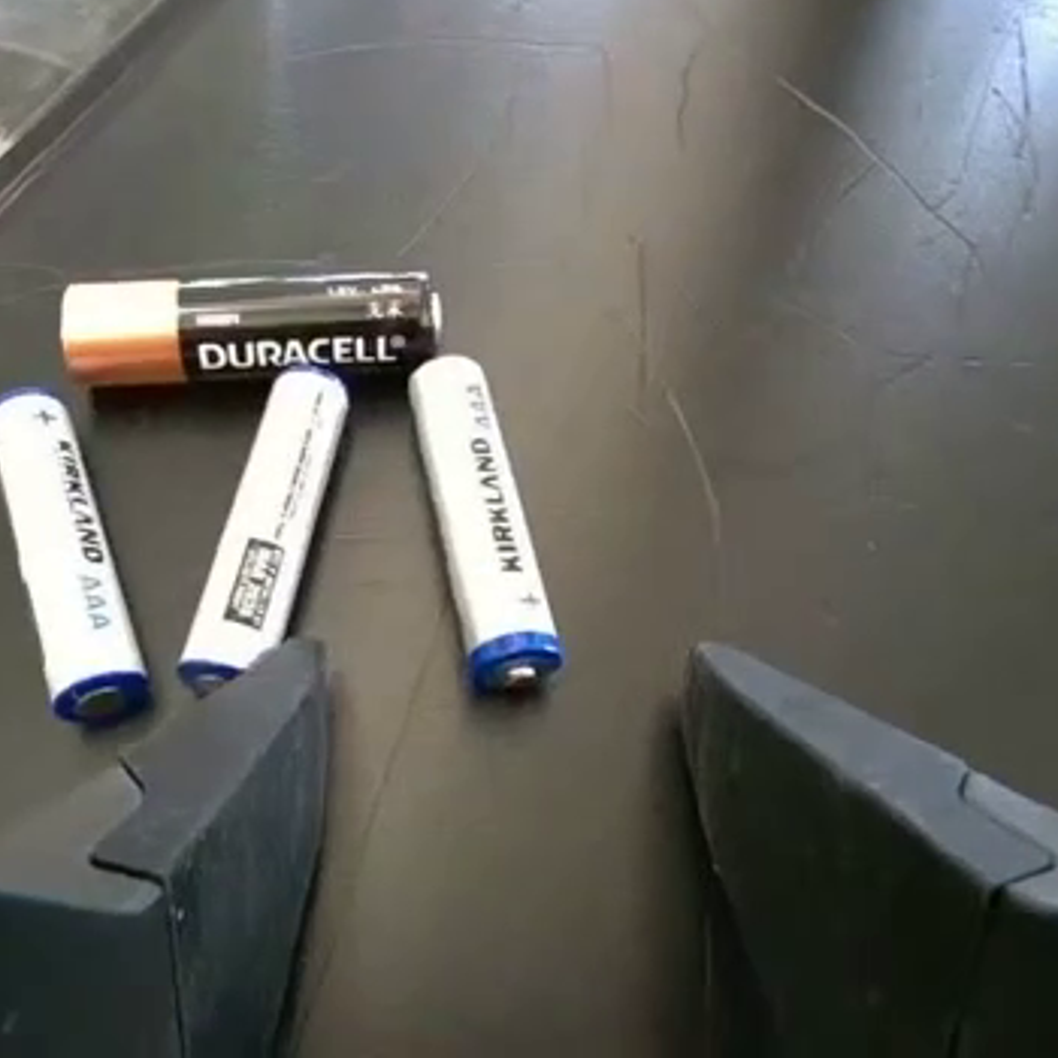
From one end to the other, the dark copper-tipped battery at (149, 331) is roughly 5 centimeters.
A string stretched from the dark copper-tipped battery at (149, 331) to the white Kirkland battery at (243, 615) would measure 4 centimeters.
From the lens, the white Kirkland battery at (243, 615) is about 11 centimeters away.
